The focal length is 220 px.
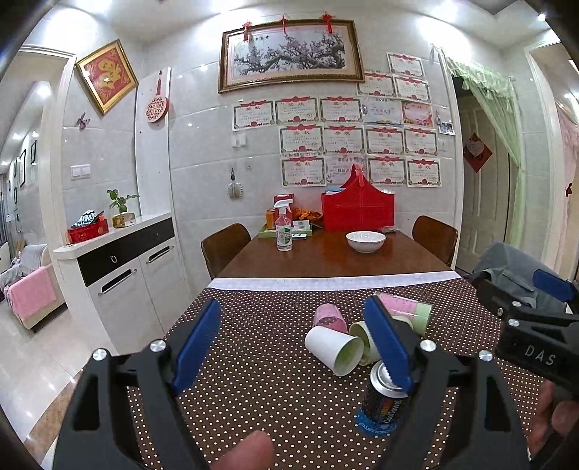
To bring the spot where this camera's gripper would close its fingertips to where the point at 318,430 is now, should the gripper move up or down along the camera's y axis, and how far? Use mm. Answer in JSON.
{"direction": "down", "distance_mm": 229}

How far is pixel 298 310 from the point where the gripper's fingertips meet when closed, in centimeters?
42.7

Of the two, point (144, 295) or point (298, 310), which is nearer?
point (298, 310)

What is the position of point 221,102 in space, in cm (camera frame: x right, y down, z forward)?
(-48.9, -97.5, 127.2)

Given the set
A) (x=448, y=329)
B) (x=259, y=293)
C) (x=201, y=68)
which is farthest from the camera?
(x=201, y=68)

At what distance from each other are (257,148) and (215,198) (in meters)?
0.460

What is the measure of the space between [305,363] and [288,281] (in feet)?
1.133

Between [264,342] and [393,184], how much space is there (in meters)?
1.309

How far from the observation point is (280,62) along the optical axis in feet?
3.755

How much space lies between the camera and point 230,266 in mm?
841

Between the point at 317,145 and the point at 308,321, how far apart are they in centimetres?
115.7

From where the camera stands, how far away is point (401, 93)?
113.5 cm

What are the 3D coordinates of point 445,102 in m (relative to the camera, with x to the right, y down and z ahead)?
(1.130, -1.026, 1.094)

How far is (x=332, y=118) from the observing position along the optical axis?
1.254m

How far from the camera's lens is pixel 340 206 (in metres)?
1.223

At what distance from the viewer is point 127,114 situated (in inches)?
47.63

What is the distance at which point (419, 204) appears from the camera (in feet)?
4.438

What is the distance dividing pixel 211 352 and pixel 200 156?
1.394m

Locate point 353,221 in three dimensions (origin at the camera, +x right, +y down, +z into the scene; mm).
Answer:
(353, -121, 1236)

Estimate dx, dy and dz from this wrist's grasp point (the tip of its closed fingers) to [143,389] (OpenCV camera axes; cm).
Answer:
(-4.6, 1.1, -8.4)

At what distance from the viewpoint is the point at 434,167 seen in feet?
4.142

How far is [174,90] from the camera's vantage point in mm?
1248

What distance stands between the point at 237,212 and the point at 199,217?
0.305 meters

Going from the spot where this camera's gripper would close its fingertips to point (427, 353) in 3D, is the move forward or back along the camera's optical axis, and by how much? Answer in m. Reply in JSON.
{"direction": "back", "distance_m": 0.066}

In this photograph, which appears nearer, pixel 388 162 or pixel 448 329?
pixel 448 329

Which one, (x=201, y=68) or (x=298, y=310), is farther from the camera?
(x=201, y=68)

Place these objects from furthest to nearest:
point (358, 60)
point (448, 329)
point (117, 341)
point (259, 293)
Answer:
point (358, 60) > point (117, 341) > point (259, 293) > point (448, 329)
